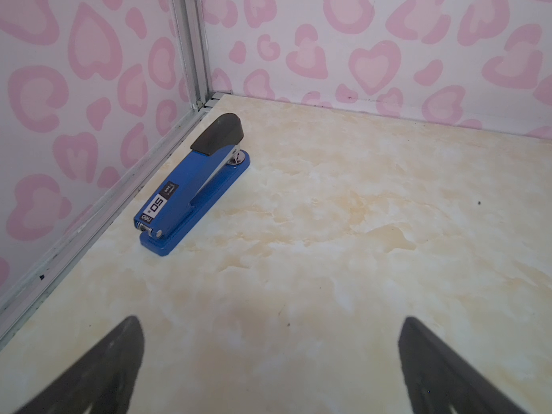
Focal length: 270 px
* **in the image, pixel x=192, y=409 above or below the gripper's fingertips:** below
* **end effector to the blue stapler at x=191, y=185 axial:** 16.0 cm
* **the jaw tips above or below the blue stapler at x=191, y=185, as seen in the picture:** below
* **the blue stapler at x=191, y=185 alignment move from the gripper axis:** 7.3 cm left, 3.0 cm down
